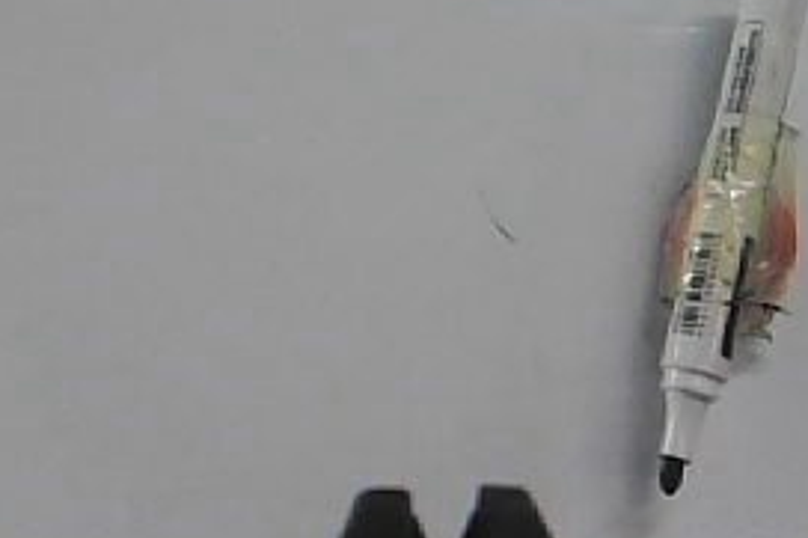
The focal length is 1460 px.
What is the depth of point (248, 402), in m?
0.331
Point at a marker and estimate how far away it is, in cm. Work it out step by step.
Location: (750, 135)
Opposite edges: (694, 199), (767, 213)
Span in pixels = sqrt((767 - 694)**2 + (213 - 199)**2) = 74 px
Physical span ~ 1.7 cm
Distance = focal length * physical span / span in pixels = 1460 * 1.7 / 74 = 33.5 cm
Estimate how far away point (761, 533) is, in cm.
32.6
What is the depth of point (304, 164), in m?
0.351
